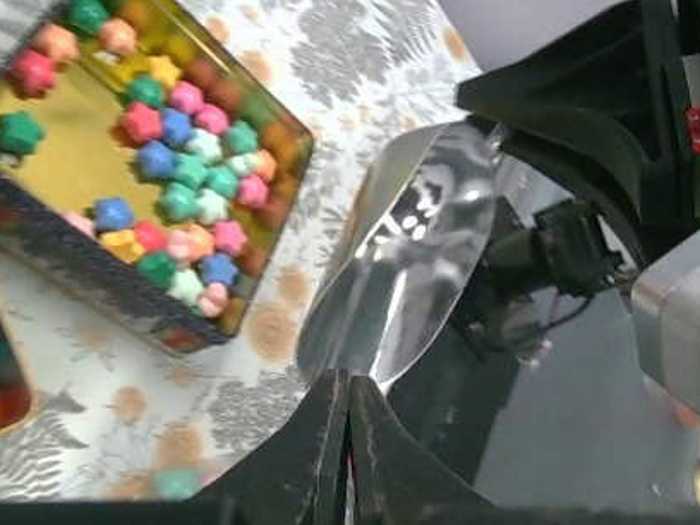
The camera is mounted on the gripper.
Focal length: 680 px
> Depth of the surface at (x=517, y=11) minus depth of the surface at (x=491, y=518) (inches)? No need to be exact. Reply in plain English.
Around 30 inches deeper.
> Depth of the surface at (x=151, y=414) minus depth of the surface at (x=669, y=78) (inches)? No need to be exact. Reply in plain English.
Around 7 inches deeper.
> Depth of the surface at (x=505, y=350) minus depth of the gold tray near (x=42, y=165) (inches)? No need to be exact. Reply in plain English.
Around 11 inches deeper.
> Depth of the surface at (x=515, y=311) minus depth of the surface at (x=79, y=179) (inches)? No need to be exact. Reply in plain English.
Around 12 inches deeper.
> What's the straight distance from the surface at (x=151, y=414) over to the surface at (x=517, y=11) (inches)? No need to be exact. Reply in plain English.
About 25 inches.
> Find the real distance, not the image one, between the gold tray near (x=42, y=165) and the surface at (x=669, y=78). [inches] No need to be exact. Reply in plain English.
12 inches or so.
